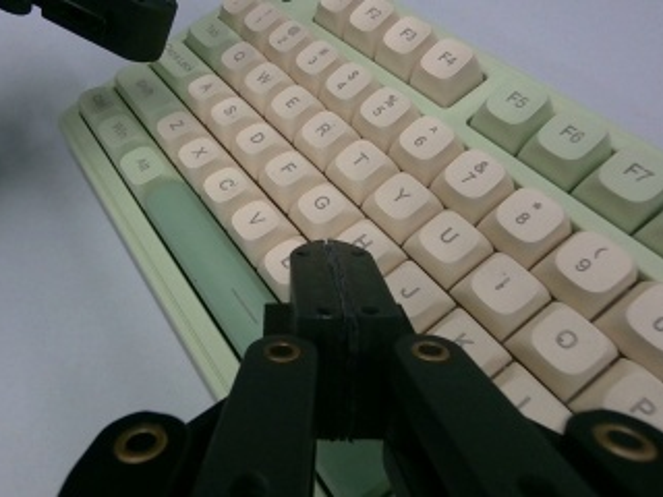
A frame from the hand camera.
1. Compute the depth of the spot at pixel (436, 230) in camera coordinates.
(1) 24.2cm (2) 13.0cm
2
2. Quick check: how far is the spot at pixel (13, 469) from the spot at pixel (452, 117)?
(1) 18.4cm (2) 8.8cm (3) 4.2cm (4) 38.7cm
1
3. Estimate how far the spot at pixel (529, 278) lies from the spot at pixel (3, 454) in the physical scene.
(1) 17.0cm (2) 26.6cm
1
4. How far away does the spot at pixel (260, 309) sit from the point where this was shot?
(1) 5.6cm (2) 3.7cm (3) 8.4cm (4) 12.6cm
4
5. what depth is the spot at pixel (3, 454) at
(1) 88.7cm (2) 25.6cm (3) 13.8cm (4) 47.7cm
3
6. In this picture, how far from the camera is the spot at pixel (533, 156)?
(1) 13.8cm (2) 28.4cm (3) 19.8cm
1
